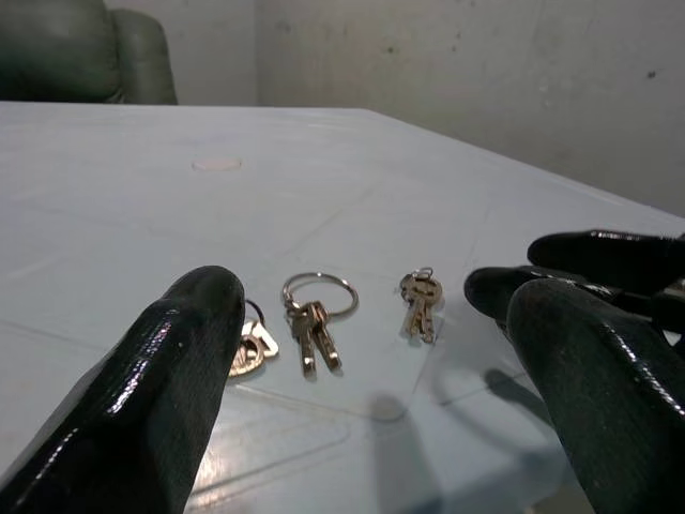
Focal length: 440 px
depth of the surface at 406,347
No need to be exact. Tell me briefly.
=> The distance from the camera to the surface at 406,347 is 21 cm.
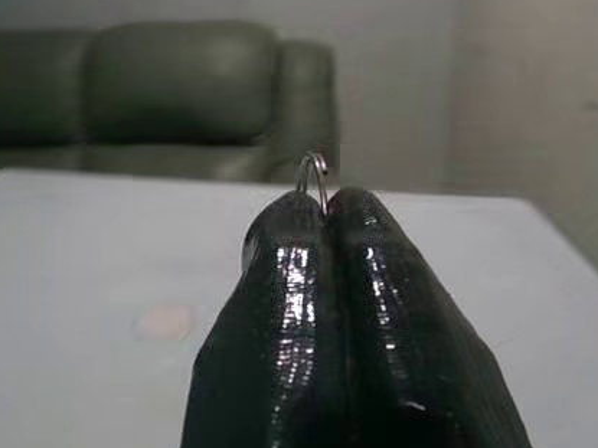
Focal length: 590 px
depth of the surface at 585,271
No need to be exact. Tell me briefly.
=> The distance from the camera to the surface at 585,271 is 57 cm.
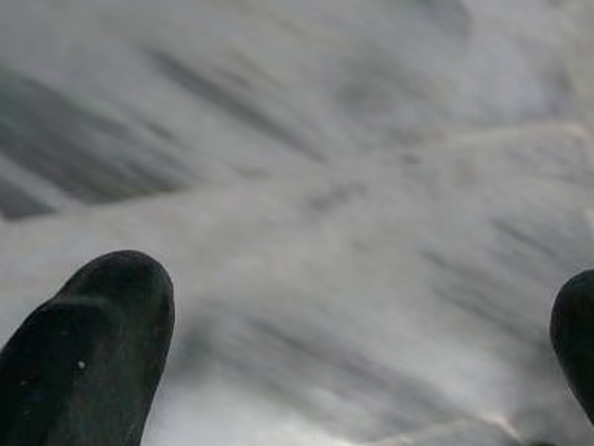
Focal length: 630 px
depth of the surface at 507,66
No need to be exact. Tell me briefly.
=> The distance from the camera to the surface at 507,66 is 82 cm.
